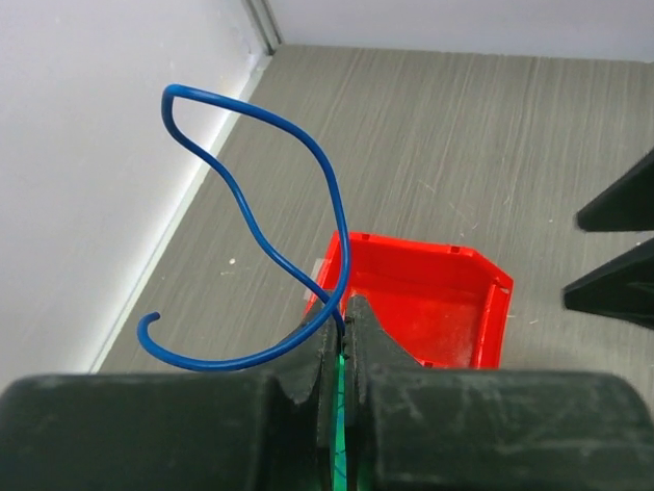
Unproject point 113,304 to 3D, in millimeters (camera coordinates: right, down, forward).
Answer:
(-268, 74, 576)

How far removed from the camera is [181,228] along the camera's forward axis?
2.038ft

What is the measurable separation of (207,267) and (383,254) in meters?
0.242

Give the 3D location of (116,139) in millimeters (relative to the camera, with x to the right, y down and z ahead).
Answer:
(-250, -126, 546)

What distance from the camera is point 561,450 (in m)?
0.030

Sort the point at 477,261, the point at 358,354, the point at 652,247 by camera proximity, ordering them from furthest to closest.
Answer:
the point at 477,261 > the point at 652,247 > the point at 358,354

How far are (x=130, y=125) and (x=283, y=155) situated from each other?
196mm

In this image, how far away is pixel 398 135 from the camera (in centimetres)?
59.9

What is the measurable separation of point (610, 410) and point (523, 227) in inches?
19.65

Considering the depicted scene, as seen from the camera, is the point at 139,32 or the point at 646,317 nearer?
the point at 646,317

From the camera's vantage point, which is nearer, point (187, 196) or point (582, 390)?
point (582, 390)

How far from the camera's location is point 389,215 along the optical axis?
0.543 meters

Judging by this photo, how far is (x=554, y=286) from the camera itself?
1.474 feet

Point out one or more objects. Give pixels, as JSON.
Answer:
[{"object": "single looped blue cable", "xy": [344, 252]}]

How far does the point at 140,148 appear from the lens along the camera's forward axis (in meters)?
0.579

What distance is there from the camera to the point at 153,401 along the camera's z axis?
34 millimetres

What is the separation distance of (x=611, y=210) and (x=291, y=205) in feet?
1.287

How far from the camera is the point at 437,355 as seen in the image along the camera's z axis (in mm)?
447
